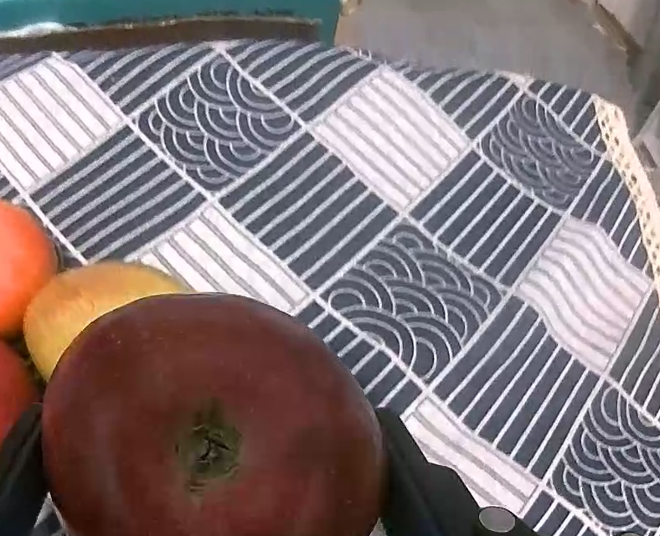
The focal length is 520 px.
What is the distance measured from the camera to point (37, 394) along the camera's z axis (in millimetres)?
167

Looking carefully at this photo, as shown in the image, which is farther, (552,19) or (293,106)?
(552,19)

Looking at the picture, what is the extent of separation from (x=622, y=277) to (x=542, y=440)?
113 millimetres

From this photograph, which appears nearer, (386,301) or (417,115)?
(386,301)

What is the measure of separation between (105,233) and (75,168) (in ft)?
0.16

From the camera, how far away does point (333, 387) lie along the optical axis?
0.290 ft

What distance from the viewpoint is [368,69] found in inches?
12.31

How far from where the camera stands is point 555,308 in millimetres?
262

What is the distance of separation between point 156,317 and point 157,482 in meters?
0.03

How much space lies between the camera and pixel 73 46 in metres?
0.42

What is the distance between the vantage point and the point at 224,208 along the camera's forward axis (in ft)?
0.88

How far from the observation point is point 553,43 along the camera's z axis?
120.2cm

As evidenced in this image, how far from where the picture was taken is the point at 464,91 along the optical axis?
1.061 ft

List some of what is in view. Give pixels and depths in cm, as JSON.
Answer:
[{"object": "big dark red apple", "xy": [214, 450], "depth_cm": 7.4}]

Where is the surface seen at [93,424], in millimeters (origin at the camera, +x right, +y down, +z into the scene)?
(-38, 26, 75)

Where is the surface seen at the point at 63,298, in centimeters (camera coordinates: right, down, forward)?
(-9.5, 1.1, 16.7)

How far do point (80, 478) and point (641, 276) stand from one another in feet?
1.01

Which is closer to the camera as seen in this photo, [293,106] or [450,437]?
[450,437]
